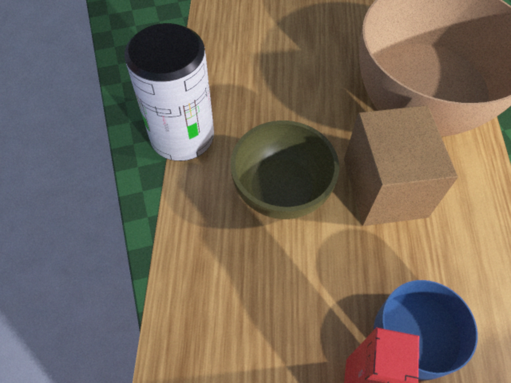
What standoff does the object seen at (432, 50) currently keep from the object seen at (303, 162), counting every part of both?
3.0 inches.

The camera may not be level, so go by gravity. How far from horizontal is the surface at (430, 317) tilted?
0°.

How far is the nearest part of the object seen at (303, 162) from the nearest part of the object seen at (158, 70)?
1.5 inches.

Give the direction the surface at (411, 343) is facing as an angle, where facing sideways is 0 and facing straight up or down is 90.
90°.

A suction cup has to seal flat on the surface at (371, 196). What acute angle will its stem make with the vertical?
90°.

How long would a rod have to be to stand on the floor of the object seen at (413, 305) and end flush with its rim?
1.2 inches.

